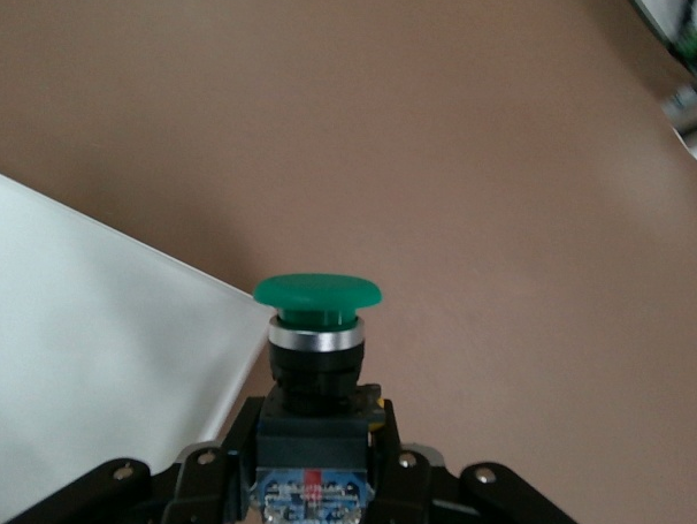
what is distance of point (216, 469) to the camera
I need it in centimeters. 11.3cm
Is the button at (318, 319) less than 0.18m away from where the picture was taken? yes
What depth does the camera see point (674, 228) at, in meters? 0.405m
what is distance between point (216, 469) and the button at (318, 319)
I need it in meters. 0.047m
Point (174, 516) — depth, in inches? 3.5in
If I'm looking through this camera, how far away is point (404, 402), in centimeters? 38.6cm
